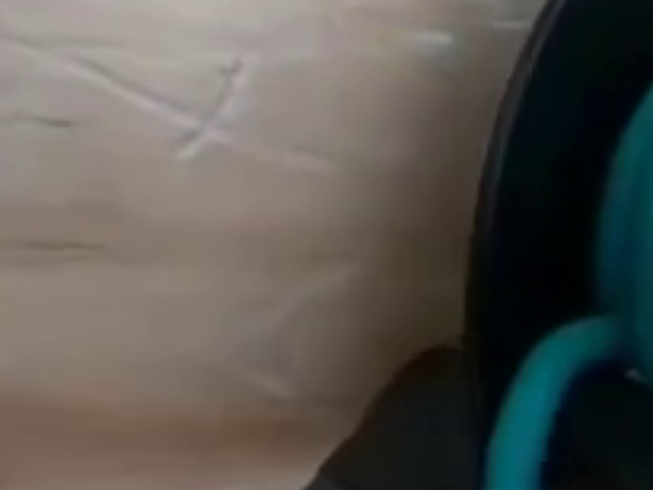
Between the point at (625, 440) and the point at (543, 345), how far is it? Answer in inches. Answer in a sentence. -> The distance of the point at (543, 345) from the point at (625, 440) is about 0.8 inches.
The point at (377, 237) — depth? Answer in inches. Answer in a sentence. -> Measured from the camera, the point at (377, 237) is 3.9 inches away.
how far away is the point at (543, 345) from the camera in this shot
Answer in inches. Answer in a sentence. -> As far as I can tell, the point at (543, 345) is 3.8 inches from the camera.
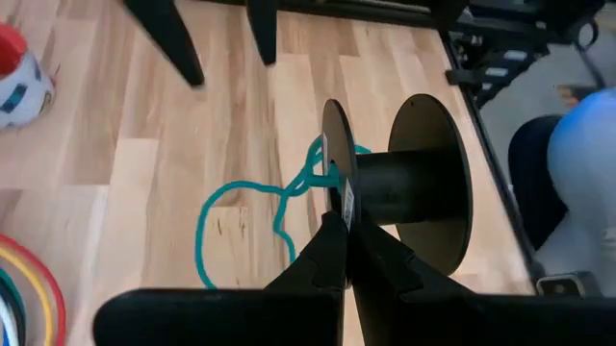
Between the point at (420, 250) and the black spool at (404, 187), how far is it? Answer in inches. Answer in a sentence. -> The distance of the black spool at (404, 187) from the point at (420, 250) is about 1.1 inches.
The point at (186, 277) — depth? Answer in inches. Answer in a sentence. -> Measured from the camera, the point at (186, 277) is 11.0 inches away.
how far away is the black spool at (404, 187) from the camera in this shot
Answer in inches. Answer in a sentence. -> As far as I can tell, the black spool at (404, 187) is 4.3 inches from the camera.
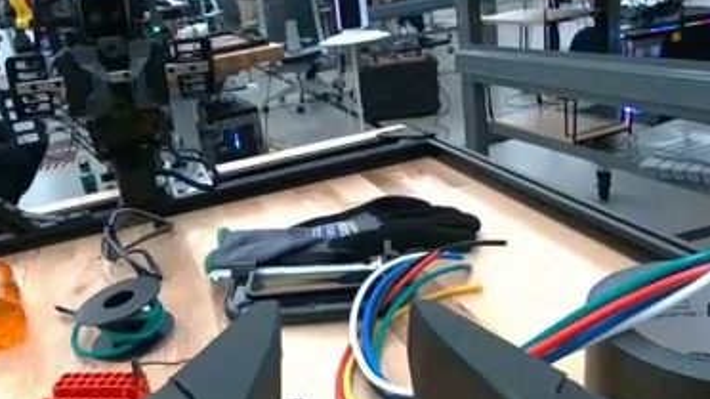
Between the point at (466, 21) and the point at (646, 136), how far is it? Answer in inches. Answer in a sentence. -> The distance of the point at (646, 136) from the point at (466, 21) is about 28.9 inches.
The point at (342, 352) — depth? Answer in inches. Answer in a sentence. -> Measured from the camera, the point at (342, 352) is 16.3 inches away.
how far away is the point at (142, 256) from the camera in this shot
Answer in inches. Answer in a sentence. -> As far as I can tell, the point at (142, 256) is 24.0 inches from the camera.
